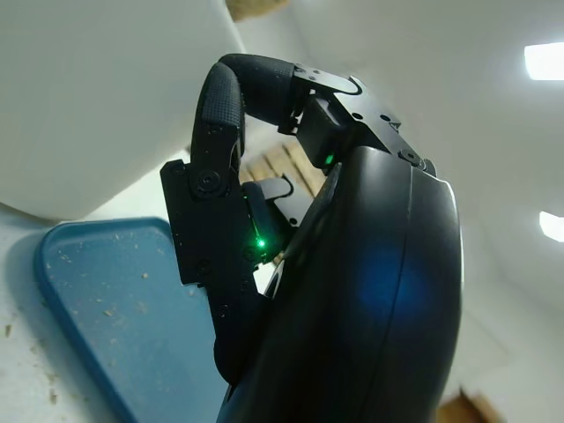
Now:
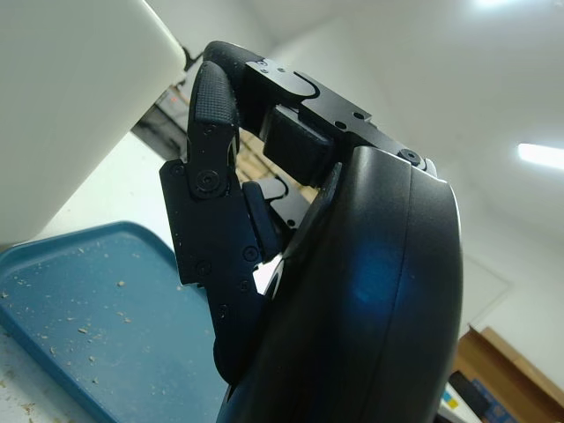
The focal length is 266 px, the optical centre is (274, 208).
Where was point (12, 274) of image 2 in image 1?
[58, 248]
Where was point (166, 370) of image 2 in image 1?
[172, 368]
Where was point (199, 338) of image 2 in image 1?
[204, 344]
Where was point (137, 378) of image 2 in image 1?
[147, 370]
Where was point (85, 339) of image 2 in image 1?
[108, 322]
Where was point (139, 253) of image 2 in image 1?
[163, 249]
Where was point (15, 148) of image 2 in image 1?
[95, 138]
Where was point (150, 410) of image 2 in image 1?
[154, 403]
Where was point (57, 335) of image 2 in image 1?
[87, 313]
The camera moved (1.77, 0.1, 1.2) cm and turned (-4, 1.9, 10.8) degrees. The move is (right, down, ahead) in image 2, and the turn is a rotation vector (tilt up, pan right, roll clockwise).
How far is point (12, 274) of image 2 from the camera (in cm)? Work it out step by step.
Same point in image 1: (58, 248)
Lens distortion: too large to triangulate
Depth by eye: about 15.4 cm
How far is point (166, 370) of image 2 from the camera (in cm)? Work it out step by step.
Same point in image 1: (172, 368)
Lens distortion: small
Corrected for the turn = (172, 368) rotated by (4, -1.9, -10.8) degrees = (196, 362)
Disparity in x = 196 - 166 = 30 px
Pixels from centre = 196 - 274 = -78 px
Depth = (focal length * move right - pixels from centre * move ahead) / disparity = (266 * 1.77 - (-78) * 1.2) / 30 = (470.82 - (-93.6)) / 30 = 564.42 / 30 = 18.8 cm
